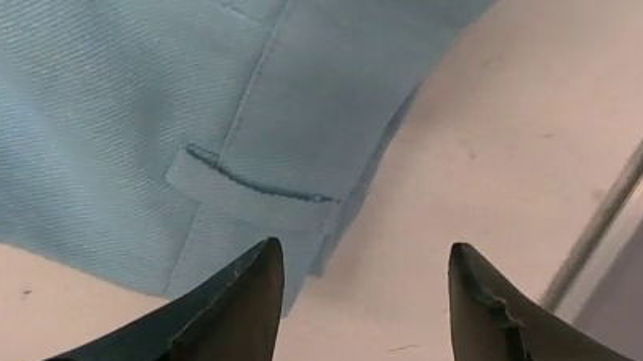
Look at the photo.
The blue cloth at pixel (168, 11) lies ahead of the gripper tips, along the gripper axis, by seven centimetres.
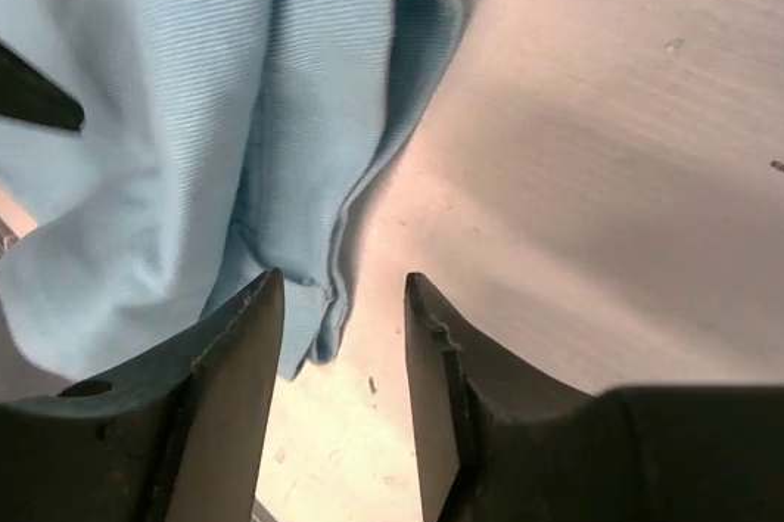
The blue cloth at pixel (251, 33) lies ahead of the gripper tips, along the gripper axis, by five centimetres.
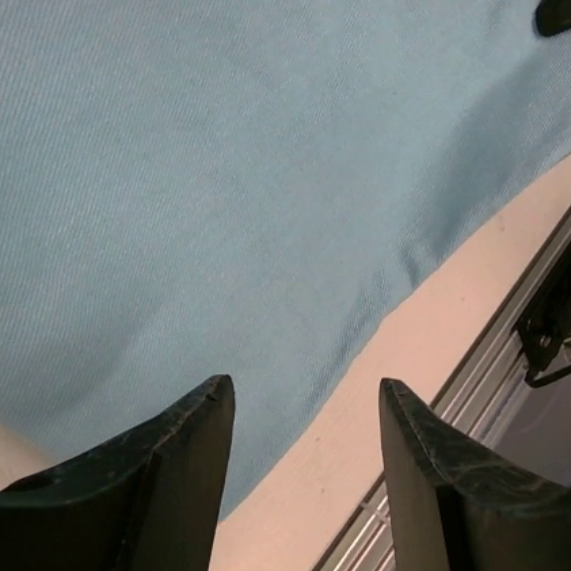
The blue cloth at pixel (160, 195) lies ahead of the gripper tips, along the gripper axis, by ten centimetres.
